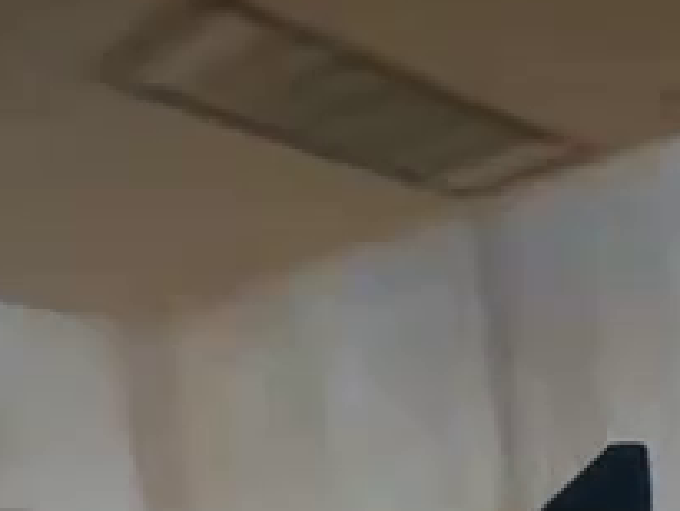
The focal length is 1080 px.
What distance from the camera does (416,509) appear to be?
320 millimetres

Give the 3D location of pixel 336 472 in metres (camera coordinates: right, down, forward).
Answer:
(0.000, 0.065, 0.326)

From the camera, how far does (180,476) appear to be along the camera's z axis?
33.2 cm

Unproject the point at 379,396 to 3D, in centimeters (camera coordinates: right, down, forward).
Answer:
(1.3, 4.3, 33.1)

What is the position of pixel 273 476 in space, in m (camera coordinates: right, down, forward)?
(-0.018, 0.065, 0.328)

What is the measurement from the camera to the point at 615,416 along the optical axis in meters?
0.319

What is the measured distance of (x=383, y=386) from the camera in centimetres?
33.1

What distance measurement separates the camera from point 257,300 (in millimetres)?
343

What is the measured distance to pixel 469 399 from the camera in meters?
0.327

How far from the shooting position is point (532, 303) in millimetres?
332

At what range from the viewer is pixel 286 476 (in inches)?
12.91

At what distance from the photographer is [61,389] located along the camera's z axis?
0.343 m

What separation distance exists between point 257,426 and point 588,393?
0.327 feet
